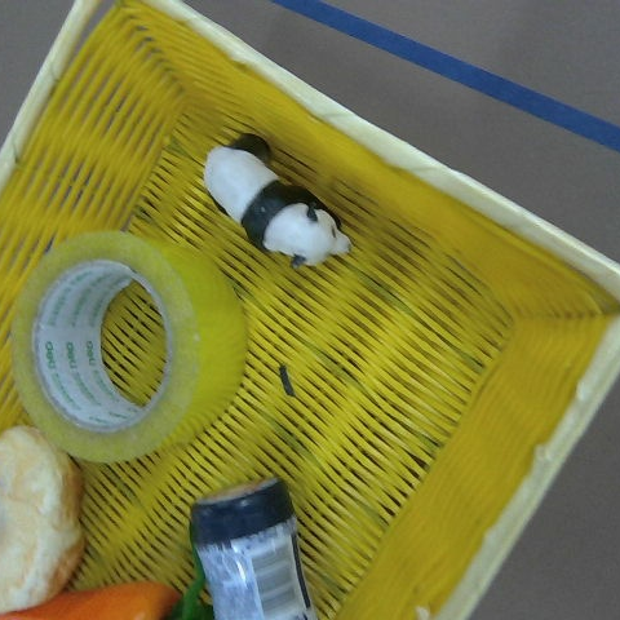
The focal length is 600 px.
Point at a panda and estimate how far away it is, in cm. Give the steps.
Location: (283, 218)
Edge pixels: (217, 147), (322, 260)
Apparent size = √((322 - 217)² + (260 - 147)²) = 154 px
Real size ≈ 7.4 cm
Distance = focal length × real size / apparent size = 600 × 7.4 / 154 = 28.8 cm
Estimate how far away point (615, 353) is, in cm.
20.0
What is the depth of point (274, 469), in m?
0.313
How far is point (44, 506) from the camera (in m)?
0.312
